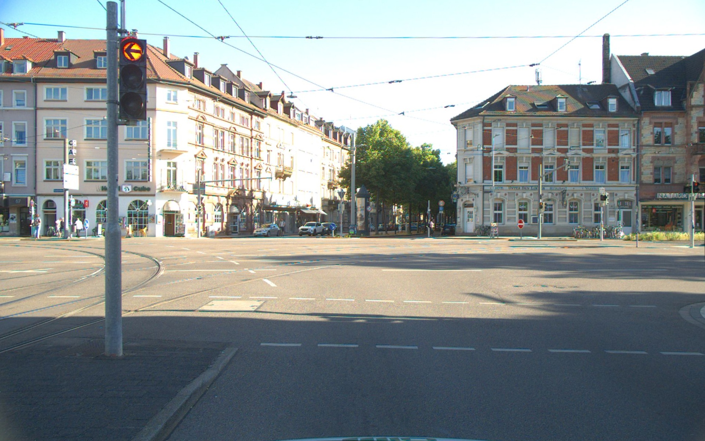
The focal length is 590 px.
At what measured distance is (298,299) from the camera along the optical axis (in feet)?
34.9

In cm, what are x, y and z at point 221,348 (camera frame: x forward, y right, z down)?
(675, -155, 142)

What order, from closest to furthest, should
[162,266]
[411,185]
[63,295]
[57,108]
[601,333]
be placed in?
[601,333], [63,295], [162,266], [57,108], [411,185]

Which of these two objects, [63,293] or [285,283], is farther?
[285,283]

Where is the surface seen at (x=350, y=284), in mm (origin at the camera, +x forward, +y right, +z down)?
(12938, -180, 1417)

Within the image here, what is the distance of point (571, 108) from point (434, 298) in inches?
2090

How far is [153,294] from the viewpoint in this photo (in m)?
10.9

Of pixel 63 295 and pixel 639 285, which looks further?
pixel 639 285

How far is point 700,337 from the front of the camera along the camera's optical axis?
7998 millimetres

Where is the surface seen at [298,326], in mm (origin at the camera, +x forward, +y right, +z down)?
(8118, -815, 1423)

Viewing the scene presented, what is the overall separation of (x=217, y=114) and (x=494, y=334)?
61417mm

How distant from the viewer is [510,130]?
57.9 meters

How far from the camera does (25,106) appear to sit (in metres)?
60.2

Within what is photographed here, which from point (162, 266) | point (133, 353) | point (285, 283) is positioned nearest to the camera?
point (133, 353)

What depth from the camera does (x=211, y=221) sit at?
6345 centimetres

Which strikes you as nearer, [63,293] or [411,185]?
[63,293]

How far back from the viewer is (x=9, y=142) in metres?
56.9

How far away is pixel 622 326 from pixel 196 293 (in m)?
7.29

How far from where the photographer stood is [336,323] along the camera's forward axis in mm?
8284

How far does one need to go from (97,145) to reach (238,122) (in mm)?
17392

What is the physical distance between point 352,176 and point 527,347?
5495 cm

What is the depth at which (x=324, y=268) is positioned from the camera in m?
16.9

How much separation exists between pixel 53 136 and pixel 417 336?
58.5m
